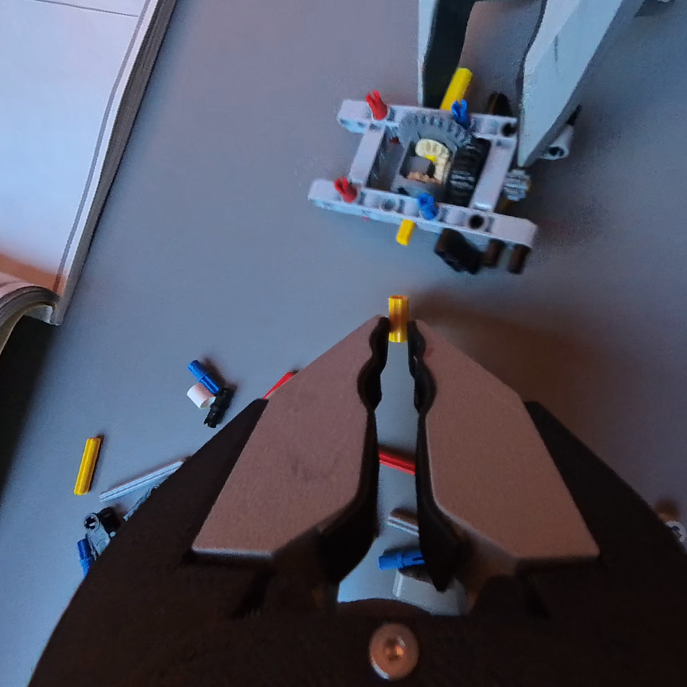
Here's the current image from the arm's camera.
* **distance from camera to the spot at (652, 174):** 14 centimetres
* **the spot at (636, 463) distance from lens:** 13 centimetres
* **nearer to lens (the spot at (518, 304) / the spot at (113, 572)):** the spot at (113, 572)
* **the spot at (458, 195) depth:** 14 centimetres
